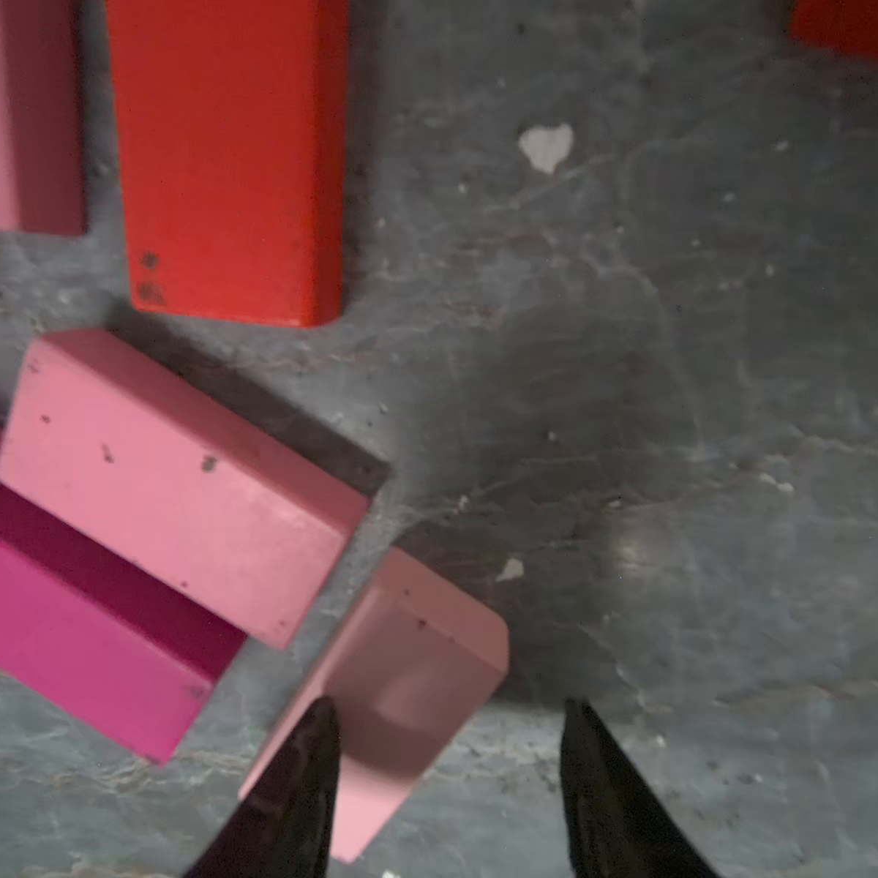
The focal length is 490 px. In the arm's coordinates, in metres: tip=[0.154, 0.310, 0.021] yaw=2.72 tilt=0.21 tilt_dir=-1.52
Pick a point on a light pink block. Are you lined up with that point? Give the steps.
Light pink block: at (419, 668)
Where the gripper would land: (461, 710)
Gap right in the image ≈ -0.008 m
Gap up in the image ≈ 0.008 m
Image right, in the arm's axes = (cos(yaw), sin(yaw)) = (cos(2.72), sin(2.72)) = (-0.912, 0.409)
Image up, in the arm's axes = (-sin(yaw), cos(yaw)) = (-0.409, -0.912)
Move = gap right * image right + gap up * image up = -0.008 * (-0.912, 0.409) + 0.008 * (-0.409, -0.912) = (0.004, -0.011) m
Goal = tip + move = (0.154, 0.310) + (0.004, -0.011) = (0.158, 0.299) m
Length of the move = sqrt(0.004^2 + (-0.011)^2) = 0.012 m
Lined up (within 0.02 m)? 0.012 < 0.02, so yes
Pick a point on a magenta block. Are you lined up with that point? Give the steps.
Magenta block: at (70, 623)
Where the gripper would land: (461, 710)
Gap right in the image ≈ -0.080 m
Gap up in the image ≈ 0.014 m
Image right, in the arm's axes = (cos(yaw), sin(yaw)) = (cos(2.72), sin(2.72)) = (-0.912, 0.409)
Image up, in the arm's axes = (-sin(yaw), cos(yaw)) = (-0.409, -0.912)
Move = gap right * image right + gap up * image up = -0.080 * (-0.912, 0.409) + 0.014 * (-0.409, -0.912) = (0.067, -0.045) m
Goal = tip + move = (0.154, 0.310) + (0.067, -0.045) = (0.221, 0.265) m
Length of the move = sqrt(0.067^2 + (-0.045)^2) = 0.081 m
Lined up (within 0.02 m)? 0.081 >= 0.02, so no
